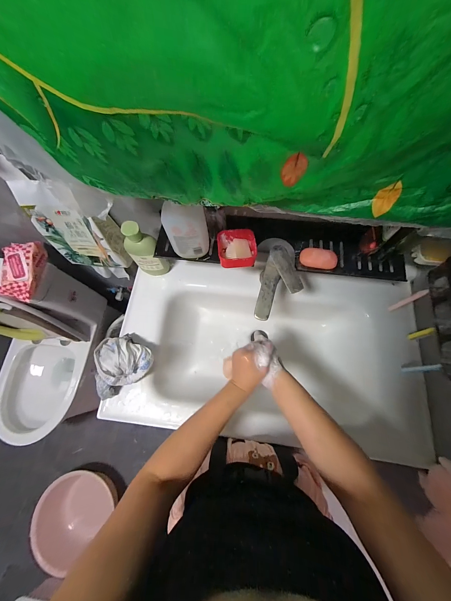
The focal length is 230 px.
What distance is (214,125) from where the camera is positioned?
7.01 inches

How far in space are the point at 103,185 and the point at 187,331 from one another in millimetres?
541

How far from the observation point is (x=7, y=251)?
2.347ft

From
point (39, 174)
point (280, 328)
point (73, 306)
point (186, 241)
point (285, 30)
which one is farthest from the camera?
point (73, 306)

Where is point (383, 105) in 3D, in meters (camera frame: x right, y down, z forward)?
(0.109, -0.135, 0.156)

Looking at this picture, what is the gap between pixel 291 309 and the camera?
749 millimetres

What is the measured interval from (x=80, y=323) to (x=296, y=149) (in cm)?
106.8

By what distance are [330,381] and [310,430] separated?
36.5 centimetres

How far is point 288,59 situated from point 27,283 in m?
0.877

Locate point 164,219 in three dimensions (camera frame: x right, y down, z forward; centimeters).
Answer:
(-12.2, -16.3, 45.5)

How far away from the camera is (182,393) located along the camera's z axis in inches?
27.49

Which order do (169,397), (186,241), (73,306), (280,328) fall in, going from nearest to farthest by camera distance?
1. (186,241)
2. (169,397)
3. (280,328)
4. (73,306)

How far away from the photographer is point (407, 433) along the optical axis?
1.761ft

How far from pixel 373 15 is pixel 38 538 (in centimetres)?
176.4

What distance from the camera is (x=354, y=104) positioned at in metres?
0.156

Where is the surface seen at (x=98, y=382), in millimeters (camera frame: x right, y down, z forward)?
(-314, 204, 560)

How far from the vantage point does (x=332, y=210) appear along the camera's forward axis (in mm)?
297

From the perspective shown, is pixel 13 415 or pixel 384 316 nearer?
pixel 384 316

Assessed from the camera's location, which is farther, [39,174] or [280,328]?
[280,328]

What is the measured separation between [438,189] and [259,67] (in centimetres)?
22.6

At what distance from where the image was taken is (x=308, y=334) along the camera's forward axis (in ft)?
2.432

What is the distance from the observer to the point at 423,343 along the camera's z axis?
58.6 centimetres
